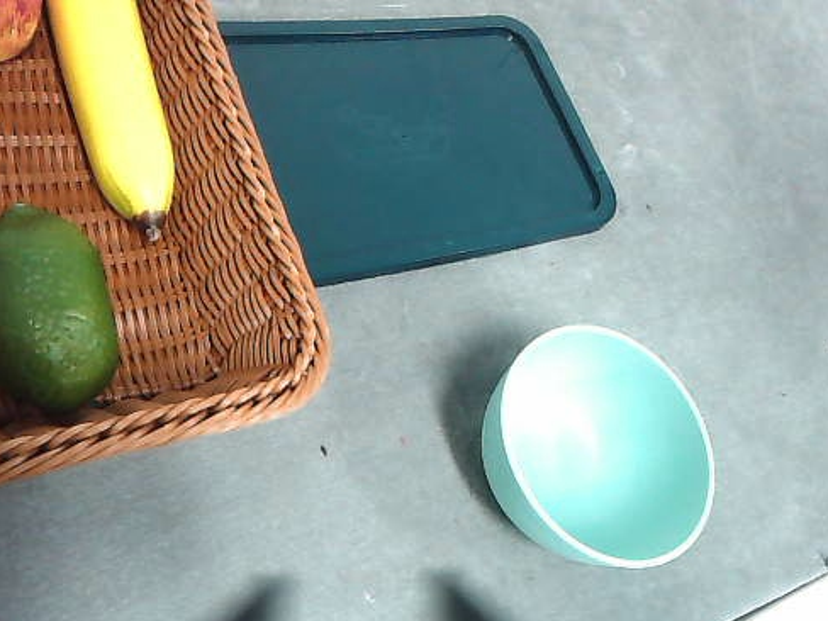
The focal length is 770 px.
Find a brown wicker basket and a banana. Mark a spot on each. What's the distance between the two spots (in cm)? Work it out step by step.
Brown wicker basket: at (263, 255), depth ≈ 33.1 cm
Banana: at (114, 102), depth ≈ 34.2 cm
Difference in the image plane ≈ 9.6 cm
Depth difference = 34.2 − 33.1 = 1.1 cm
Total distance = √(difference in the image plane² + depth difference²) = √(9.6² + 1.1²) = 9.7 cm
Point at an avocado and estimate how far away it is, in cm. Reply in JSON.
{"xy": [43, 306], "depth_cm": 28.4}
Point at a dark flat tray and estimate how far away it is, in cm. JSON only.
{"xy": [406, 145], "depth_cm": 45.2}
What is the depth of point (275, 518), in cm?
34.8
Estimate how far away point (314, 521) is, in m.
0.355
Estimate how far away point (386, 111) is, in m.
0.454
